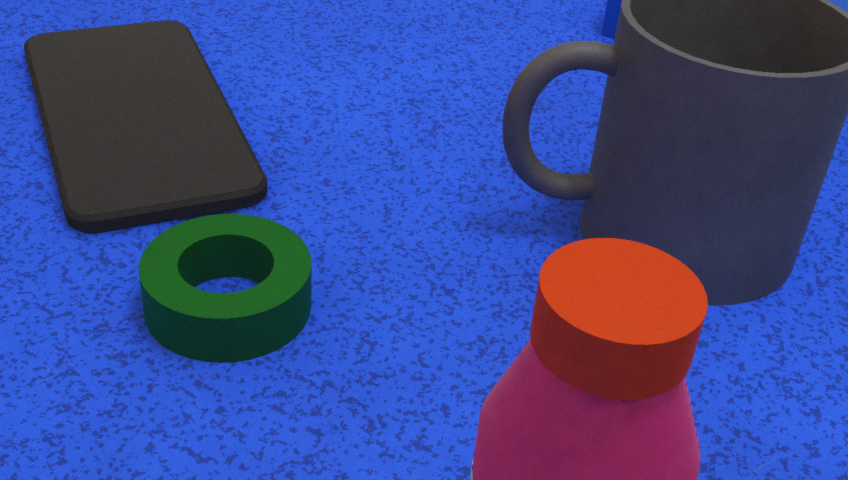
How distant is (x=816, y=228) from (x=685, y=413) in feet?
0.854

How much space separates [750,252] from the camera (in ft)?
1.218

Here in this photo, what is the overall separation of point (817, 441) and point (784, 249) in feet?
0.250

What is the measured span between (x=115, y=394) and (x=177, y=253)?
0.053 metres

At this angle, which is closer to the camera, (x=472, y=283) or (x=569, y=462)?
(x=569, y=462)

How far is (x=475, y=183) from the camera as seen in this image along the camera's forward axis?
43.9cm

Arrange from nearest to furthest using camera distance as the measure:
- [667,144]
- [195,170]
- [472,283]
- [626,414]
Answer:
[626,414]
[667,144]
[472,283]
[195,170]

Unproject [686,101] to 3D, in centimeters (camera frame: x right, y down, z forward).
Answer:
(8.5, -4.5, 34.2)

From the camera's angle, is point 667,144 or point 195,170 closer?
point 667,144

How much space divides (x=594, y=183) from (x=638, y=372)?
0.728 feet

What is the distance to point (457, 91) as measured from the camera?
1.646 feet

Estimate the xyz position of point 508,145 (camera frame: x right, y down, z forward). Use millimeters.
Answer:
(31, -34, 385)

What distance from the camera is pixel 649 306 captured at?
18.5 centimetres

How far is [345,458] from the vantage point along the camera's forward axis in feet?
1.031

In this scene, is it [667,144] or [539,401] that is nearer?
[539,401]

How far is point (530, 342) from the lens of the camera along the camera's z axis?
20.1 cm

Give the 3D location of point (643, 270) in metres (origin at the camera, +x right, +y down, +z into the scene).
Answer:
(0.040, 0.006, 0.193)

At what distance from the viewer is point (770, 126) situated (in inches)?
13.37

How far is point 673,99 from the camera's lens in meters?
0.345

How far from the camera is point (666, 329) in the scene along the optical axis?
180 mm

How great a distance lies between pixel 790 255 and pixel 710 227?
43 mm

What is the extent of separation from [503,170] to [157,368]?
177 mm

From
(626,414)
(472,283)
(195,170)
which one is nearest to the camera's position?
(626,414)
